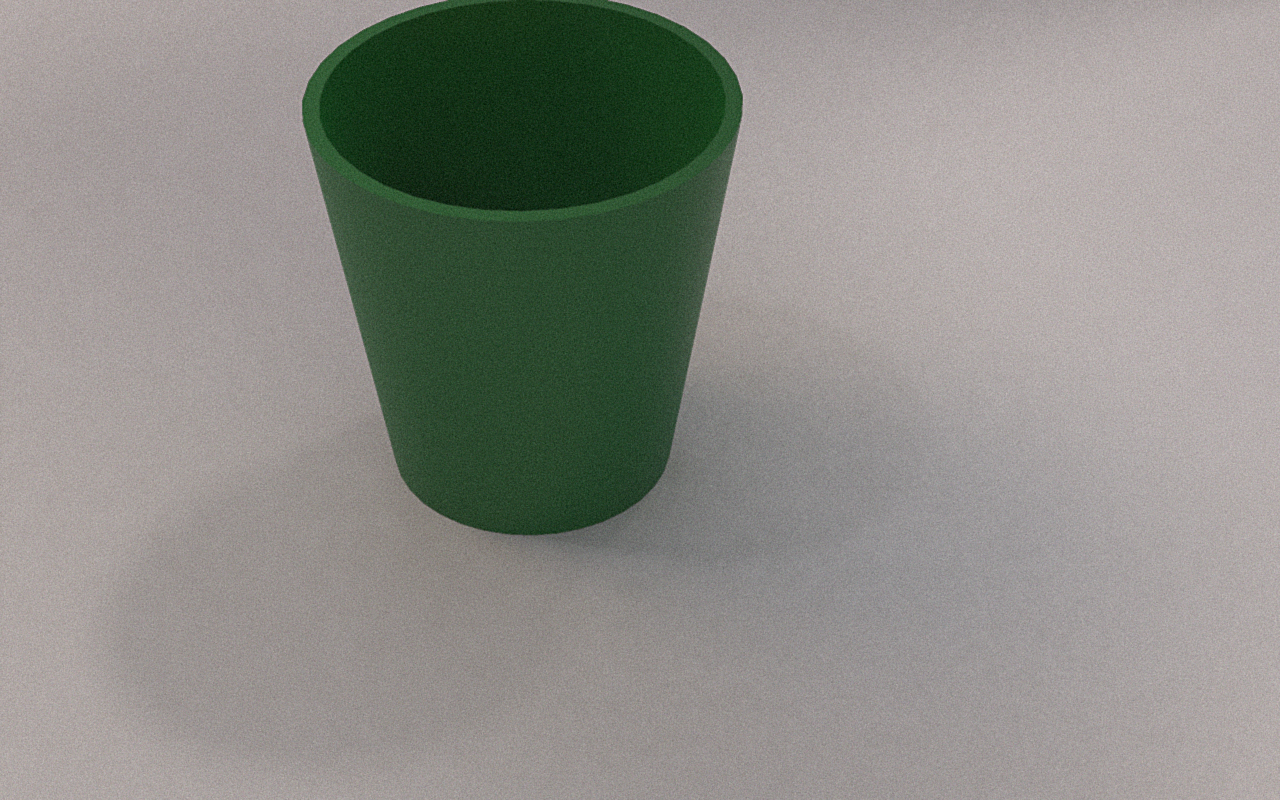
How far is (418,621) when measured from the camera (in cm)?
41.5

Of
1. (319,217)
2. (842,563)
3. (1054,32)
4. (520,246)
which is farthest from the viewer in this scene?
(1054,32)

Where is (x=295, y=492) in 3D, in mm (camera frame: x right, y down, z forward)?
(-66, 18, 442)

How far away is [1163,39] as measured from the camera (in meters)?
0.581

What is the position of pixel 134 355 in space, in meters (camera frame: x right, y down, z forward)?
(-0.104, -0.009, 0.476)

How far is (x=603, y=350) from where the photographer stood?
0.402 m

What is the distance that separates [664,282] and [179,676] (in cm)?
10.9

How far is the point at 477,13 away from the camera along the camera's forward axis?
43.3 centimetres

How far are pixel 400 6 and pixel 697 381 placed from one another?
17.2cm

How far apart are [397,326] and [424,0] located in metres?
0.211

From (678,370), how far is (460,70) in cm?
7.1

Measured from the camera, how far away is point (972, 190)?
52.7 centimetres

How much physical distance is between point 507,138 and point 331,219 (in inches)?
2.13

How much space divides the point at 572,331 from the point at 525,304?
11 millimetres

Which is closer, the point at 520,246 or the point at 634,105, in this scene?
the point at 520,246

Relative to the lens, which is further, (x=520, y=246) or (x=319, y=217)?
(x=319, y=217)

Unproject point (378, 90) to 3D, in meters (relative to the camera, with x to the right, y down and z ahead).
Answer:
(-0.048, -0.057, 0.427)

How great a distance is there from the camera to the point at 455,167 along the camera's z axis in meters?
0.446

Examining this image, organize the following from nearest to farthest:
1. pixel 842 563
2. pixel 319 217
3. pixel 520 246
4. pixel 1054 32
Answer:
1. pixel 520 246
2. pixel 842 563
3. pixel 319 217
4. pixel 1054 32

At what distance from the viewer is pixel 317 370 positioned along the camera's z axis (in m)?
0.472

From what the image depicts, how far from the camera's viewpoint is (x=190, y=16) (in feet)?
1.926

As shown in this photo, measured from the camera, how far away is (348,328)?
48.4cm
